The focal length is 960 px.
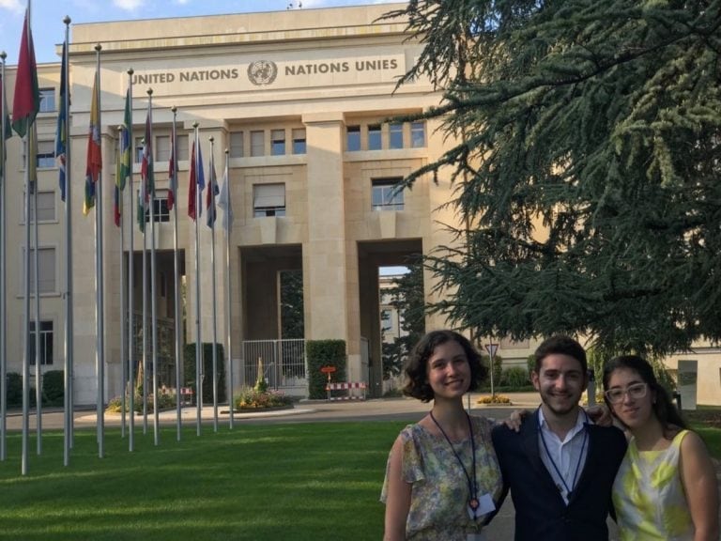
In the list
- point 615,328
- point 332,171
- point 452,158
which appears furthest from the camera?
point 332,171

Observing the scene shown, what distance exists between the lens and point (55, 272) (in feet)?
152

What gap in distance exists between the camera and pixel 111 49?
45375mm

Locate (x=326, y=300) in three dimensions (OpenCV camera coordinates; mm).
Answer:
(-1522, 1314, 42750)

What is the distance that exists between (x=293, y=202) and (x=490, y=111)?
1420 inches

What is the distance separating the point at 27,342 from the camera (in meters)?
15.5

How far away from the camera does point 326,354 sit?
137ft

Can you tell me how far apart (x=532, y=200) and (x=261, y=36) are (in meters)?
33.3

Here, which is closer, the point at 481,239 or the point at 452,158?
the point at 452,158

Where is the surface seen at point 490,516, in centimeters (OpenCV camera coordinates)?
(46, 87, 339)

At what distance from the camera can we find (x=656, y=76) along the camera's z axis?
7.36 metres

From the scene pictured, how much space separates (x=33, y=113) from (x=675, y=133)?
11446 mm

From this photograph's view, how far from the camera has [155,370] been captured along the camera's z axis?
822 inches

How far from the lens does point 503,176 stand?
10.1 m

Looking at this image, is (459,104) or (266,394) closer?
(459,104)

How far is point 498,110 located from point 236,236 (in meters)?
36.7

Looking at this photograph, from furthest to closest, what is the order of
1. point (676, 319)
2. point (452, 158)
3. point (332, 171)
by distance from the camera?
point (332, 171)
point (676, 319)
point (452, 158)

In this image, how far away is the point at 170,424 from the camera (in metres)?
28.3

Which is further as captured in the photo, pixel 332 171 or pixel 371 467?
pixel 332 171

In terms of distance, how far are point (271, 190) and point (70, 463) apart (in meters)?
29.9

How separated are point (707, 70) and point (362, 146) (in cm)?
3760

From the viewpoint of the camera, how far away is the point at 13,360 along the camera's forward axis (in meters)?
46.1

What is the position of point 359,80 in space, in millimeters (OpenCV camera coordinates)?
(-65, -8778, 44438)
